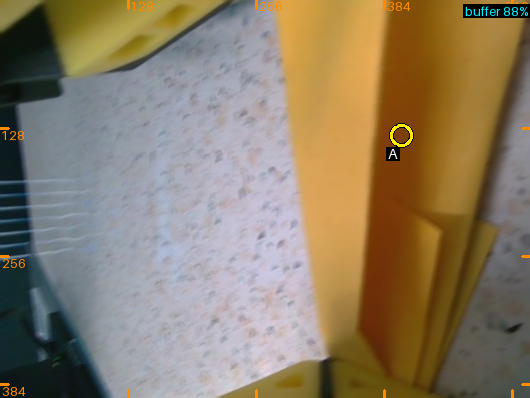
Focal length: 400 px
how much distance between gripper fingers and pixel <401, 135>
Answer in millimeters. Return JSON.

{"value_mm": 58}

